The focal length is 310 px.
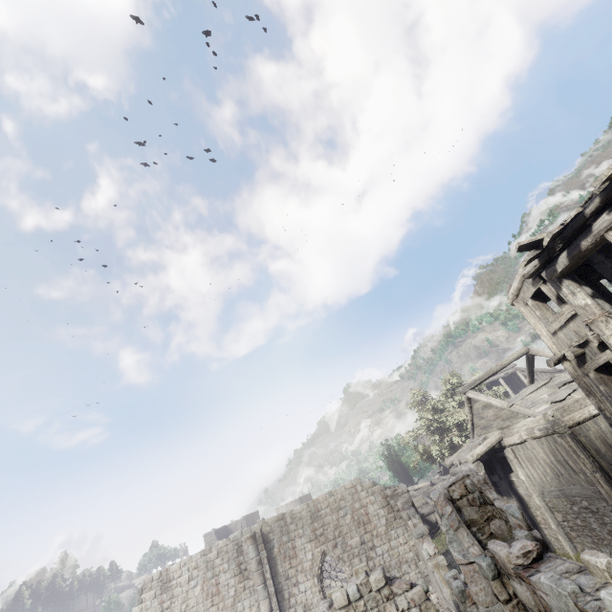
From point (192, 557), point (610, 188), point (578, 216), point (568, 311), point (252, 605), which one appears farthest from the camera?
point (192, 557)

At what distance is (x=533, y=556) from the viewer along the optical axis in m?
5.38

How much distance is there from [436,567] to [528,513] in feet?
20.8

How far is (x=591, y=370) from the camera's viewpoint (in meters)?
9.57

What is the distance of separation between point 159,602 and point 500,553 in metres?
22.3

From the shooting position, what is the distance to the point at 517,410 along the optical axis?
14.7 m

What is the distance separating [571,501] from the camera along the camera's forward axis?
1342 cm

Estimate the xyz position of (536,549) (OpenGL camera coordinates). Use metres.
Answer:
(4.09, -4.31, -5.42)

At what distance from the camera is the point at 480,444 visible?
18344 millimetres

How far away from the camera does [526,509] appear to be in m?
16.7

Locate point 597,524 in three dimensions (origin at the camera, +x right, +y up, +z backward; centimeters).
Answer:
(1188, -891, -1248)

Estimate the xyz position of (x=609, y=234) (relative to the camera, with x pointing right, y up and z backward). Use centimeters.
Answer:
(759, 178, -765)

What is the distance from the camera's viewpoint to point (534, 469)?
15188 mm

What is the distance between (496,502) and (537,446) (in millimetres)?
9737

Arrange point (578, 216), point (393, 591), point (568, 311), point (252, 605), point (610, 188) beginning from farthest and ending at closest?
point (252, 605) → point (393, 591) → point (568, 311) → point (578, 216) → point (610, 188)

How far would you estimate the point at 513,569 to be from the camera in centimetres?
553

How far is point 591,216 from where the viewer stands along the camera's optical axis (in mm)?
7820

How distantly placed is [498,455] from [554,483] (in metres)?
3.75

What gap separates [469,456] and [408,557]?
7.44m

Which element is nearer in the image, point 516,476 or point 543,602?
point 543,602

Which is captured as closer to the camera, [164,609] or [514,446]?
[514,446]

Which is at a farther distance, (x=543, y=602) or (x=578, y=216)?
(x=578, y=216)

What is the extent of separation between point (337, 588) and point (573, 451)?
10534 mm
